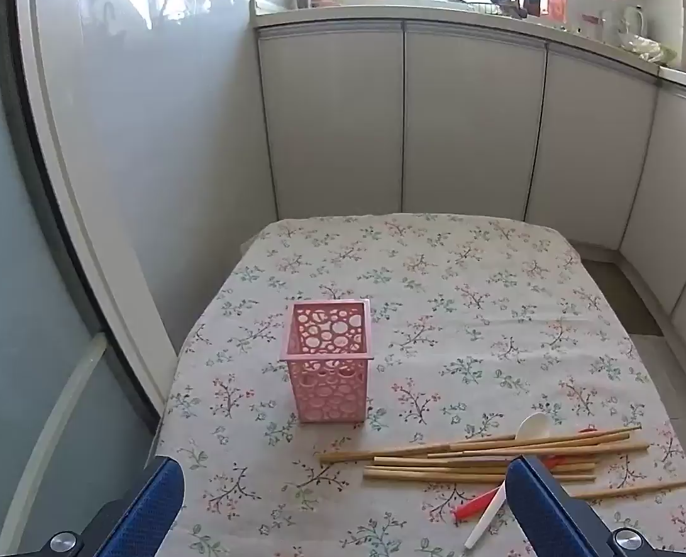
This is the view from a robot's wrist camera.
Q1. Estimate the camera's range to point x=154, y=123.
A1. 559 mm.

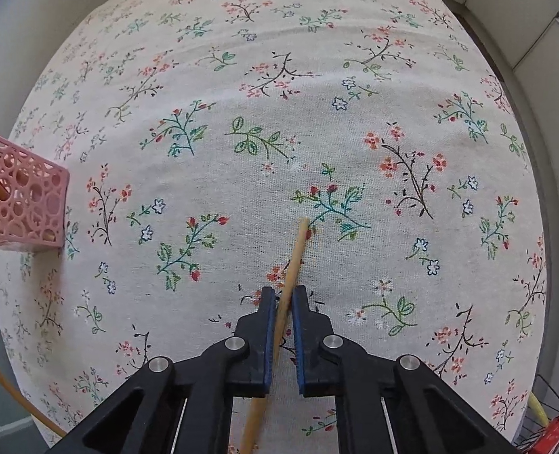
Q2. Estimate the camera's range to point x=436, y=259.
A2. 122 mm.

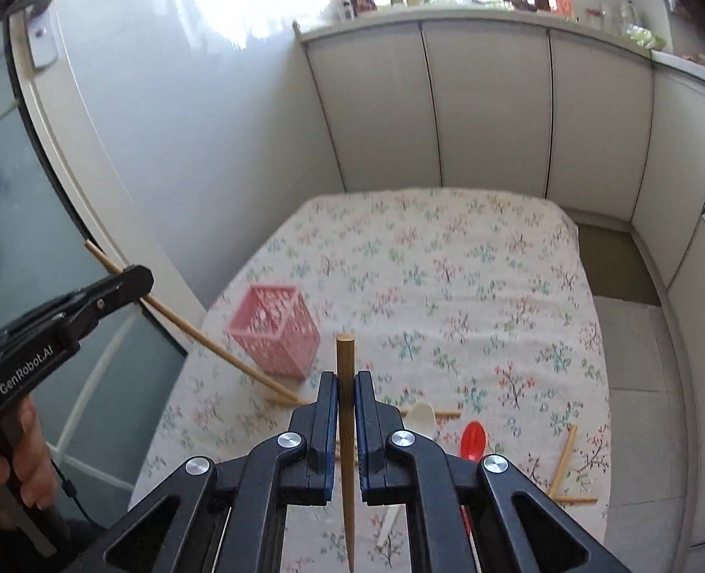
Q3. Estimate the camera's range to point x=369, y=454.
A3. 66 mm.

